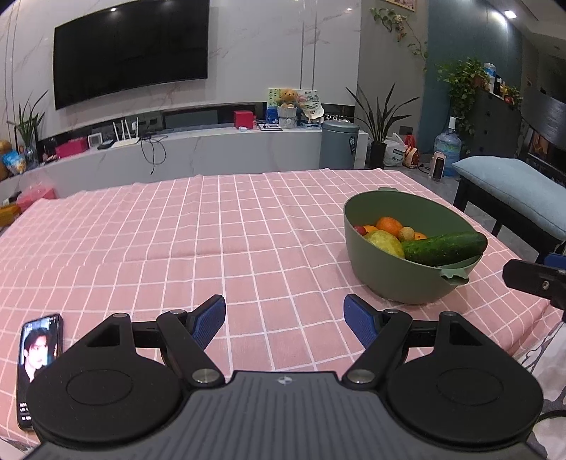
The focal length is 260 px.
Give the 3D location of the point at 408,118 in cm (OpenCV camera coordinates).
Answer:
(115.9, -111.5, 213.4)

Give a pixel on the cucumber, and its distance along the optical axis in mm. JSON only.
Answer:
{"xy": [443, 247], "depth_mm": 273}

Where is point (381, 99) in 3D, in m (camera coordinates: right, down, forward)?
(0.834, -1.180, 1.968)

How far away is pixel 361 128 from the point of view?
206.1cm

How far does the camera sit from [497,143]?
2.165 meters

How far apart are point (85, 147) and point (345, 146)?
1890 mm

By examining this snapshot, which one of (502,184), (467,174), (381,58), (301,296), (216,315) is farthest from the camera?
(381,58)

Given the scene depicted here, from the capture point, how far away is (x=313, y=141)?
1.764 m

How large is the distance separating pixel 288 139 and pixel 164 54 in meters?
1.077

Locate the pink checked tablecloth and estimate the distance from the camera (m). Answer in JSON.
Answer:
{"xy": [212, 247], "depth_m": 0.380}

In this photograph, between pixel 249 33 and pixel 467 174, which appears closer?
pixel 467 174

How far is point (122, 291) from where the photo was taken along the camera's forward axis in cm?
29.2

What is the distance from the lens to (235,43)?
1.476 metres

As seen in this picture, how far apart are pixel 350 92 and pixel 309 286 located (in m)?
2.055

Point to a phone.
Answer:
(38, 357)

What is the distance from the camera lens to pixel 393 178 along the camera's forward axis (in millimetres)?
688

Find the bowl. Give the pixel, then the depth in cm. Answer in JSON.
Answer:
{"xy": [389, 279], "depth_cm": 26.7}

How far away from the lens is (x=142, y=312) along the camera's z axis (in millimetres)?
268

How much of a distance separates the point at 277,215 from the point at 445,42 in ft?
9.013

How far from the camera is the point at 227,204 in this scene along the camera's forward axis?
1.655 feet

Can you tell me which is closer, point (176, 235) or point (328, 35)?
point (176, 235)
